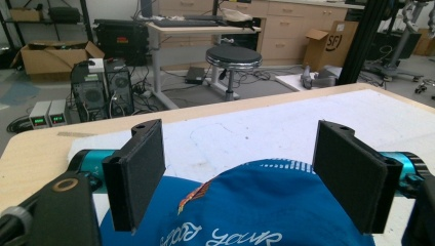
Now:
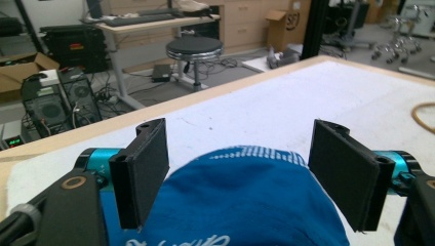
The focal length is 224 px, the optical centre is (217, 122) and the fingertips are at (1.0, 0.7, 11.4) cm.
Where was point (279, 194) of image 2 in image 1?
[323, 209]
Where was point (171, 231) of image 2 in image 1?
[223, 222]
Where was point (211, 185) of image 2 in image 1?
[261, 189]
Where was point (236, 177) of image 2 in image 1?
[283, 187]
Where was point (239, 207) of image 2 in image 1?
[289, 212]
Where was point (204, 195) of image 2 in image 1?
[254, 196]
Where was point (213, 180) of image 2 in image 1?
[263, 186]
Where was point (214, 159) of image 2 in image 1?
[264, 167]
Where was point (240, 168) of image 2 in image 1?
[287, 180]
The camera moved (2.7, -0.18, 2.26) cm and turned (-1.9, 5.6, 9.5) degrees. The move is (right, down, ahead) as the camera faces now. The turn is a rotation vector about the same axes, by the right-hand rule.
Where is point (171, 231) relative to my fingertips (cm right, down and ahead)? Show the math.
Same point in image 1: (223, 222)
Lens distortion: small
Corrected for the turn = (223, 222) rotated by (1.9, -5.6, -9.5) degrees = (217, 213)
Shift in x = 217 - 171 = 46 px
Pixels from centre = 217 - 217 = 0 px
Depth = (focal length * move right - pixels from centre * move ahead) / shift = (224 * 2.7 - 0 * 2.26) / 46 = (604.8 - 0) / 46 = 604.8 / 46 = 13.1 cm
Right of the camera = (x - centre x) * depth / focal length = (171 - 217) * 13.1 / 224 = -2.7 cm
Down from the camera = (y - centre y) * depth / focal length = (231 - 122) * 13.1 / 224 = 6.4 cm
From the fingertips = (right, down, depth) - fingertips = (-2.7, 6.4, 13.1) - (1.0, 0.7, 11.4) = (-3.7, 5.7, 1.7) cm
Between the fingers? no
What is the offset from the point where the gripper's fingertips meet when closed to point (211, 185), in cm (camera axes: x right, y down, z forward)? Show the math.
Same point in image 1: (261, 189)
Lens distortion: small
Corrected for the turn = (261, 189) rotated by (1.9, -5.6, -9.5) degrees = (248, 174)
Shift in x = 248 - 211 = 37 px
Pixels from centre = 248 - 217 = 31 px
Depth = (focal length * move right - pixels from centre * move ahead) / shift = (224 * 2.7 - 31 * 2.26) / 37 = (604.8 - 70.06) / 37 = 534.74 / 37 = 14.5 cm
Right of the camera = (x - centre x) * depth / focal length = (211 - 217) * 14.5 / 224 = -0.4 cm
Down from the camera = (y - centre y) * depth / focal length = (185 - 122) * 14.5 / 224 = 4.1 cm
From the fingertips = (right, down, depth) - fingertips = (-0.4, 4.1, 14.5) - (1.0, 0.7, 11.4) = (-1.4, 3.4, 3.1) cm
Between the fingers? no
